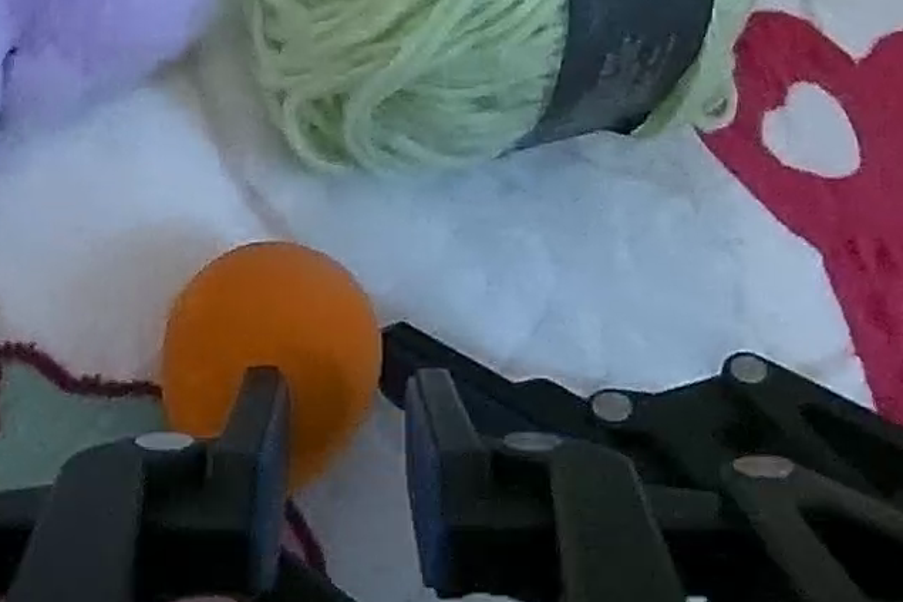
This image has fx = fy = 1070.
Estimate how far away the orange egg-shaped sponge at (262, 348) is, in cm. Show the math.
Real size ≈ 3.6 cm
Edges: (174, 305), (371, 401)
Size in pixels = sqrt((371 - 174)^2 + (401 - 305)^2) = 219 px
Distance = focal length * real size / size in pixels = 1070 * 3.6 / 219 = 17.6 cm
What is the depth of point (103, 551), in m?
0.08
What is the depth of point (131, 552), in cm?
8.2
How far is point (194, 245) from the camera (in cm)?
20.8
